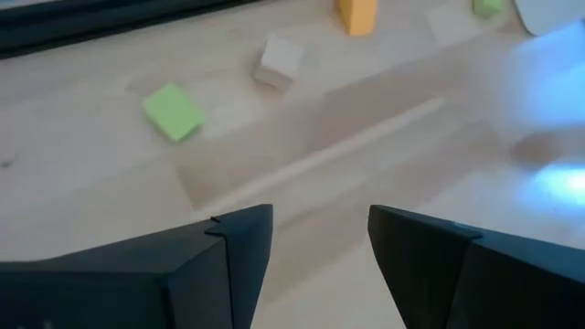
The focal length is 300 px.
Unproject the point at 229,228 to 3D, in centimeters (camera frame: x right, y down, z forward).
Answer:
(-1.6, 1.5, 7.1)

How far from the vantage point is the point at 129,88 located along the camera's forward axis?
0.237 metres

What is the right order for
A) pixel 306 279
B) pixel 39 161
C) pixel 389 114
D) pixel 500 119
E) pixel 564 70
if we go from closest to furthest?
pixel 39 161 < pixel 306 279 < pixel 389 114 < pixel 500 119 < pixel 564 70

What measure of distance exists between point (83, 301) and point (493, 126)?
420mm

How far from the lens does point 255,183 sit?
0.257 meters

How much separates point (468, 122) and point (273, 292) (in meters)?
0.288

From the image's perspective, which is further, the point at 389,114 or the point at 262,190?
the point at 389,114

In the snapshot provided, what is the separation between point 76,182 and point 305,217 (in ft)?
0.589

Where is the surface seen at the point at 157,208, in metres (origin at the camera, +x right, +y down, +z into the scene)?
(-0.107, 0.032, 0.229)

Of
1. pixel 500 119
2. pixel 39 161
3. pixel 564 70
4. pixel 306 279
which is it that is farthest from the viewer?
pixel 564 70

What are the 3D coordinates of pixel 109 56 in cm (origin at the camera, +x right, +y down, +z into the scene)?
(-15.0, -8.9, 23.6)

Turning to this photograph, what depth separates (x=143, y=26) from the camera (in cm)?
24.6

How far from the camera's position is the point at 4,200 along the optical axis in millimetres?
195

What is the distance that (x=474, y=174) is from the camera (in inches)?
13.17

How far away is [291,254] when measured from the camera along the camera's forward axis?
0.258 metres

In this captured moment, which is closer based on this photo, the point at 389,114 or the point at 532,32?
the point at 389,114

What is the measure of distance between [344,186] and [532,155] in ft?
0.881

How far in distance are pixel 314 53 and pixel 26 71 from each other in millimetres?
235

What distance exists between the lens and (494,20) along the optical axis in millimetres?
385

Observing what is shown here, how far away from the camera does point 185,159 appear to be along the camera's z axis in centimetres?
24.2

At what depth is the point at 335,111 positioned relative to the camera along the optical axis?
291mm

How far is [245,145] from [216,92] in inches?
2.08

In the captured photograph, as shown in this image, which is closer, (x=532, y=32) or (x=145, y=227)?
(x=145, y=227)
